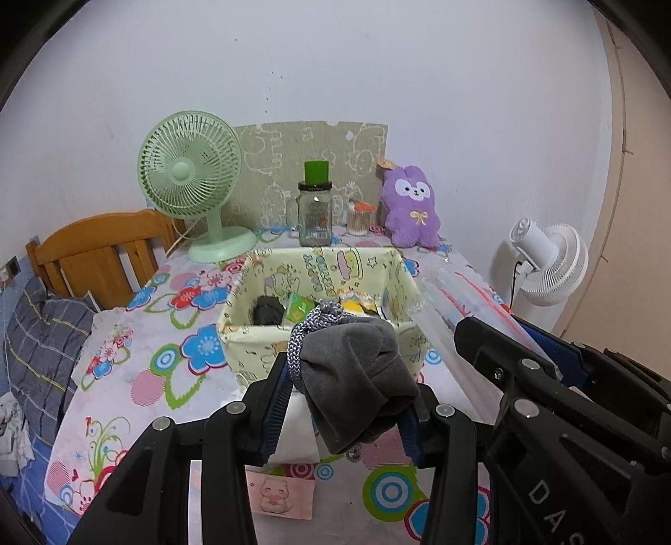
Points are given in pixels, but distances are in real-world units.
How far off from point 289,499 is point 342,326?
18.2cm

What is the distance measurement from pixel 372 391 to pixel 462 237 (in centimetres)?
80.0

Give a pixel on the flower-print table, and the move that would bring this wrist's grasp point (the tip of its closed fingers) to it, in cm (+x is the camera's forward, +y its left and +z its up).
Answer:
[126, 361], offset (14.1, 30.8, -6.4)

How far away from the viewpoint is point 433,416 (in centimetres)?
7.0

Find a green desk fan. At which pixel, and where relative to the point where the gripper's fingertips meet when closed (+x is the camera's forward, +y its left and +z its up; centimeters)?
(191, 185), offset (24.5, 26.1, 22.7)

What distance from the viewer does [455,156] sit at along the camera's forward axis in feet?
1.96

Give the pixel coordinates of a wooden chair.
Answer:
(97, 256)

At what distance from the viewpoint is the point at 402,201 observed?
55.7 cm

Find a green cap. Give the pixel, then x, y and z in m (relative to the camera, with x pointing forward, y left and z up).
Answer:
(316, 172), at (0.485, 0.044, 0.247)

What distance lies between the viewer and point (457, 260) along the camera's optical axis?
537 millimetres

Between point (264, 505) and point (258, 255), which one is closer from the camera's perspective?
point (264, 505)

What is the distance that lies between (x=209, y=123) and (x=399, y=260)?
0.39m

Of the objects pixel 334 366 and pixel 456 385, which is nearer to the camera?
pixel 334 366

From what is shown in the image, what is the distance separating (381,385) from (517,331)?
7.3 centimetres

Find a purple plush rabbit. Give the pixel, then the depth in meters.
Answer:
[411,210], 0.552 meters

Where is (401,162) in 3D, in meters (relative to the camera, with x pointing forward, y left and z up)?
(0.605, -0.168, 0.347)

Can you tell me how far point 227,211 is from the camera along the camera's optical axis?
2.069 ft

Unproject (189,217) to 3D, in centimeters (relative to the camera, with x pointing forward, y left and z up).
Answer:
(44.0, 29.7, 15.1)

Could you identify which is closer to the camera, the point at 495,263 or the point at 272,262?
the point at 272,262

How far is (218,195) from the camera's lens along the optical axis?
42.2cm

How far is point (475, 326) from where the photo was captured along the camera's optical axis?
0.313ft

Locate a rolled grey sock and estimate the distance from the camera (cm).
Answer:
[361,386], 7.5 cm

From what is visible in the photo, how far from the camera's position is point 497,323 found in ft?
0.35
